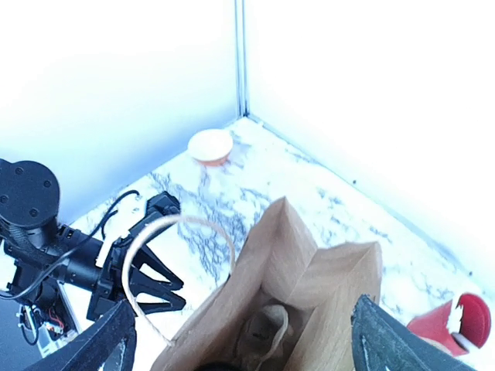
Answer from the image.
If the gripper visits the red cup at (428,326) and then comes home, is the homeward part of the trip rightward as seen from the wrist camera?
no
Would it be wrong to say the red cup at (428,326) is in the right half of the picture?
no
